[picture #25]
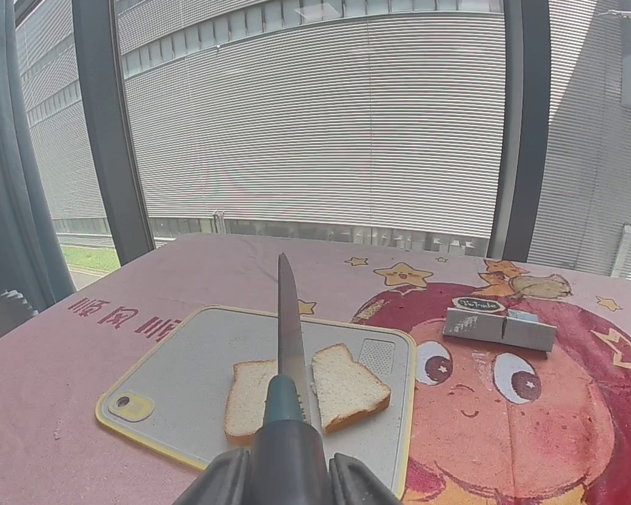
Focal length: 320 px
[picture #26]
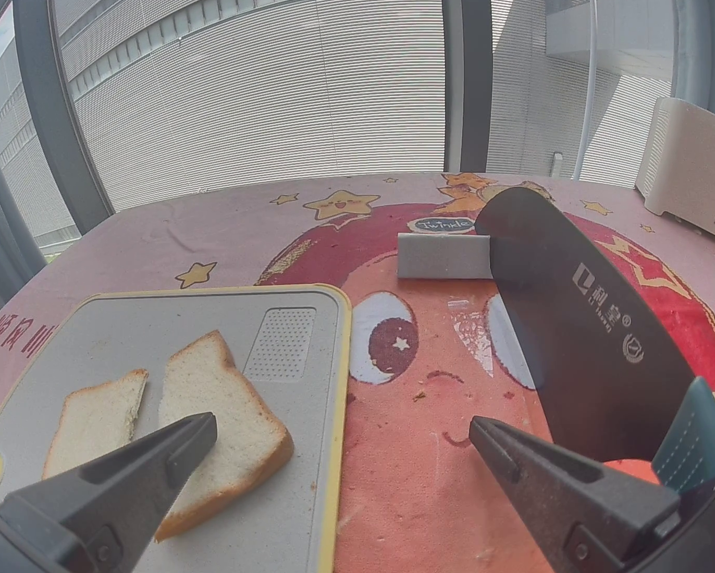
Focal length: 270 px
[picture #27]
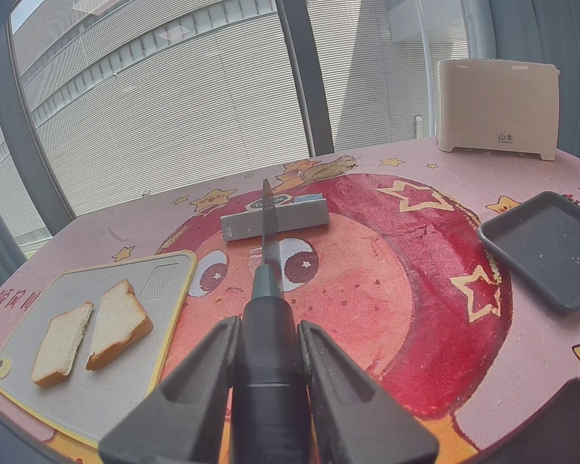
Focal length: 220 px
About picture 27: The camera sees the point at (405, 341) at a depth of 0.120 metres.
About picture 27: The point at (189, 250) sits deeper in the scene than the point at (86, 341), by 0.095 metres.
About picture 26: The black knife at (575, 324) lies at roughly 0.085 metres from the camera.
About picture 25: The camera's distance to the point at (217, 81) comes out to 1.008 metres.
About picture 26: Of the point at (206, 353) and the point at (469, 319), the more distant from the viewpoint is the point at (469, 319).
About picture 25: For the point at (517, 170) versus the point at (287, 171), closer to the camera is the point at (517, 170).
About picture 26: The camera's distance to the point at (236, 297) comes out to 0.173 metres.
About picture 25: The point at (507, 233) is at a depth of 0.720 metres.
